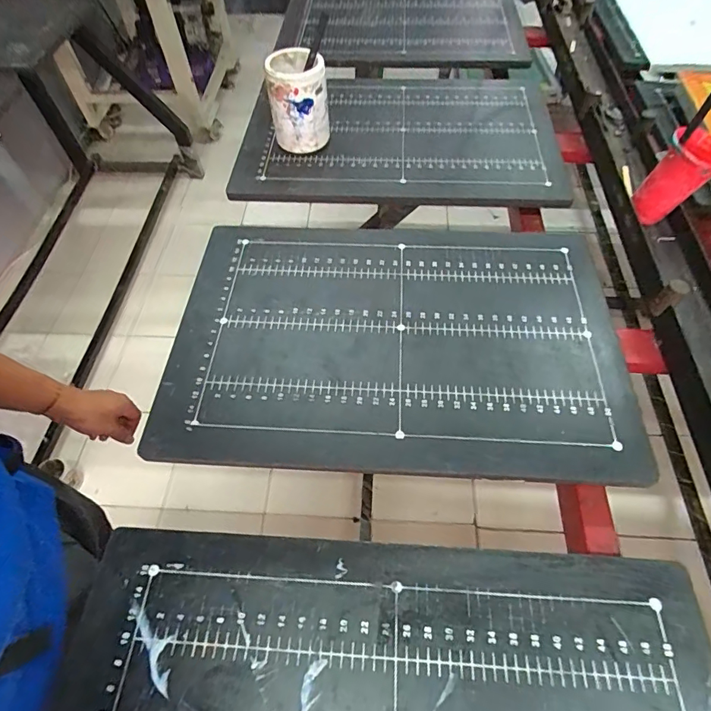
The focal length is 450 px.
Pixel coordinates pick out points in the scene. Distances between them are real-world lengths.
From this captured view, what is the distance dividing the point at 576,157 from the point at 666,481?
1.026m

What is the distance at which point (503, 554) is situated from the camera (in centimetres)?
46.3

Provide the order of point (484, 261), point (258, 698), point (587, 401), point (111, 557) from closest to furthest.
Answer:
1. point (258, 698)
2. point (111, 557)
3. point (587, 401)
4. point (484, 261)

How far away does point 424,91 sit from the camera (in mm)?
988

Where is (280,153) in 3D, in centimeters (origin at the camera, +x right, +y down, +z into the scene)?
(-15.0, -40.3, 89.9)

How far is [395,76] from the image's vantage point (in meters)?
1.131

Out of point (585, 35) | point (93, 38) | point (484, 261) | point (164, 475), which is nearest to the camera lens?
point (484, 261)

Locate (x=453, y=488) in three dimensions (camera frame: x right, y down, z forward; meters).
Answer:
(0.303, 0.413, 1.398)

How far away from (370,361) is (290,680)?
1.153 ft

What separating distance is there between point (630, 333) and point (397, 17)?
120.4 centimetres

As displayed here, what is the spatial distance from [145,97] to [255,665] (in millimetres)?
2571

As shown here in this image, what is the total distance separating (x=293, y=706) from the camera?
404 mm

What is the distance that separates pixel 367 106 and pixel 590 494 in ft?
2.991

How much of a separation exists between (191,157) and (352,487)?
2.068m

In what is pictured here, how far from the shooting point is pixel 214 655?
16.80 inches

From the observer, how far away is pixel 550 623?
0.431 m

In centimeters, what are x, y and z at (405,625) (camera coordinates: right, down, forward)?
(4.8, 25.8, 43.2)

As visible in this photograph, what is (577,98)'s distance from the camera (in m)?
0.851

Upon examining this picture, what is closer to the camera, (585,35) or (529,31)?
(585,35)

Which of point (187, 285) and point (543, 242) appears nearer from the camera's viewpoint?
point (543, 242)

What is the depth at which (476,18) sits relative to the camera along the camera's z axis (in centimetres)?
122.1

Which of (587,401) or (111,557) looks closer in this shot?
(111,557)

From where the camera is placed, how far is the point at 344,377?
58.6 centimetres
